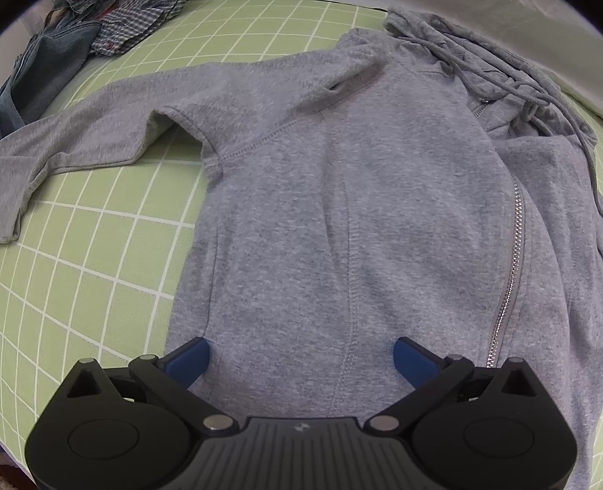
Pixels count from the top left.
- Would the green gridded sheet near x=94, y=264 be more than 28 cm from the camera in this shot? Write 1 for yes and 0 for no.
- 0
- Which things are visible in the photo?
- A black gripper with blue pads, several pieces of clothing and a gridded surface covering are visible.
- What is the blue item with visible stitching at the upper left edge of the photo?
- A denim garment
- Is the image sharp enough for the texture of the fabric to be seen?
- Yes, the image is reasonably sharp and the fabric texture is clearly visible.
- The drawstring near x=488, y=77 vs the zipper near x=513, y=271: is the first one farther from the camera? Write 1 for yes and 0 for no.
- 1
